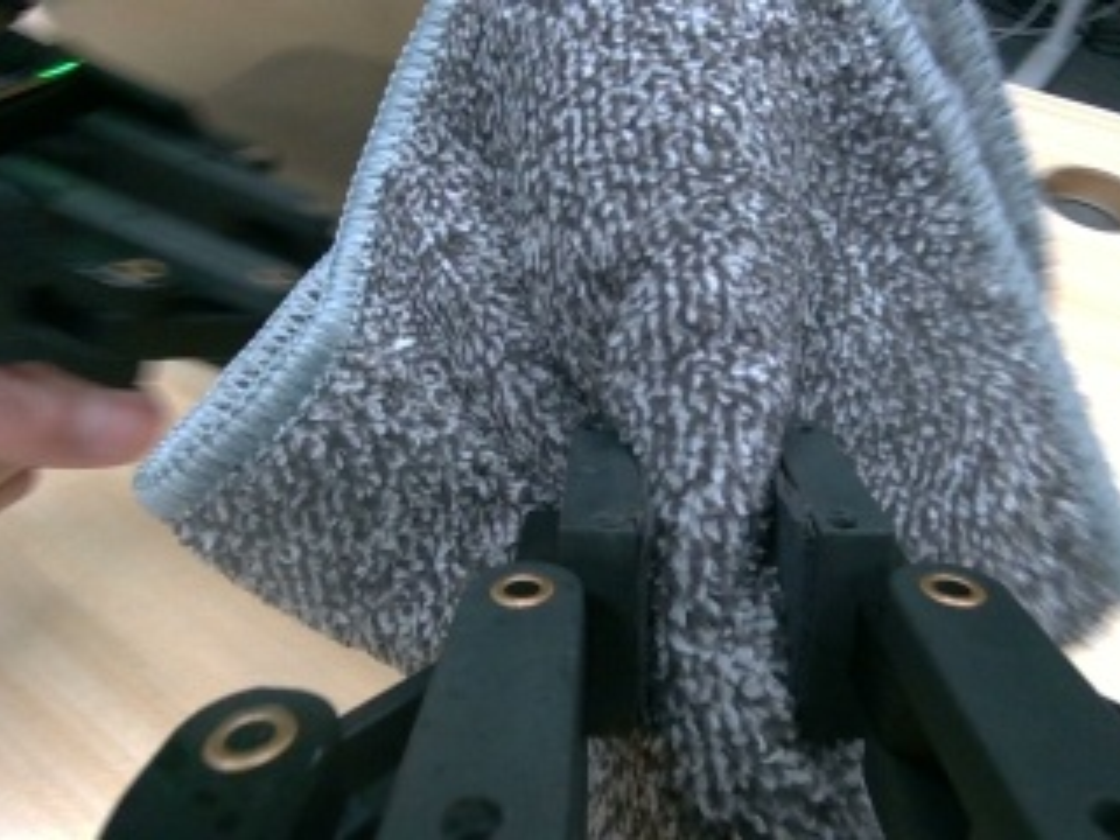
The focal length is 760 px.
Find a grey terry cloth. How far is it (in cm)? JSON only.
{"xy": [708, 264], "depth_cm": 8.7}
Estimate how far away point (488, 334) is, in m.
0.100
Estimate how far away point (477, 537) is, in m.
0.096
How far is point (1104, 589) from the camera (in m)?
0.106
